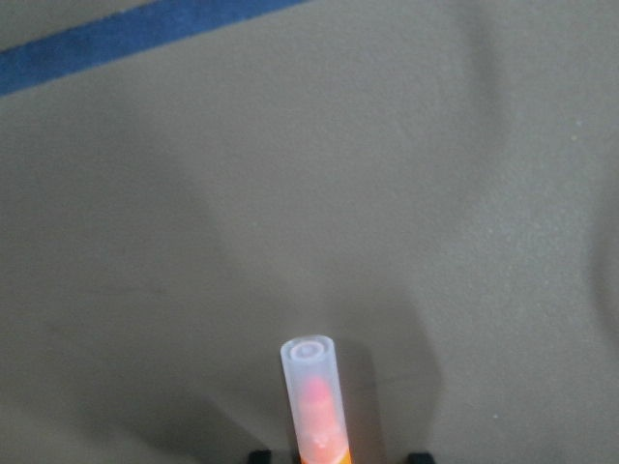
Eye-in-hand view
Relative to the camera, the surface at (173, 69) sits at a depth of 11.7 cm.
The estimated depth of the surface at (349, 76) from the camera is 11.7 cm.
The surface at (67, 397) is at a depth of 14.5 cm.
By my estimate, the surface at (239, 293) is 13.4 cm from the camera.
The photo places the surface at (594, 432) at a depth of 14.6 cm.
